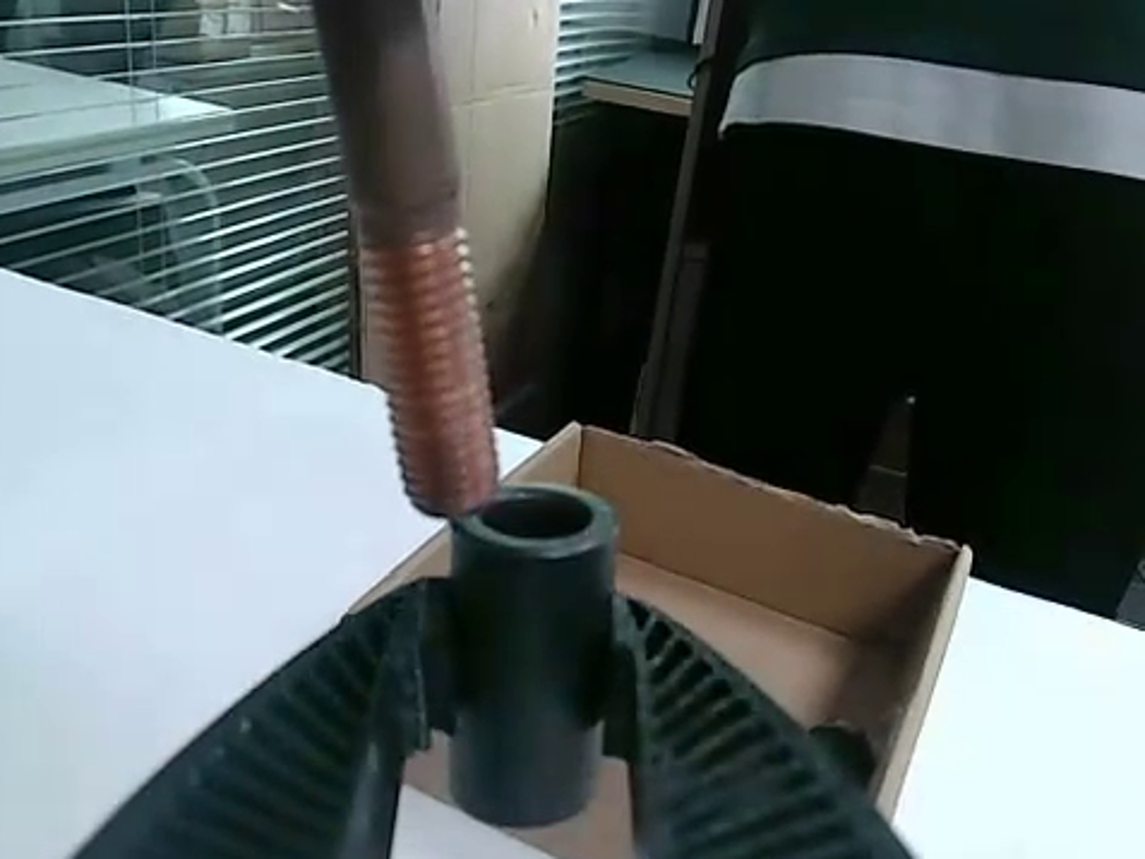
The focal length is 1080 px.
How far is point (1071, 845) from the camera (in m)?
0.330
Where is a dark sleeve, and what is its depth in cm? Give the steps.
Pixel: (534, 701)
Edges: (495, 826), (554, 486)
Size in pixels = sqrt((554 - 495)^2 + (826 - 486)^2) = 345 px
Actual size: about 4.3 cm
Distance = focal length * actual size / size in pixels = 1080 * 4.3 / 345 = 13.5 cm
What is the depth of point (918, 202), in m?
0.734
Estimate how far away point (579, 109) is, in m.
1.528
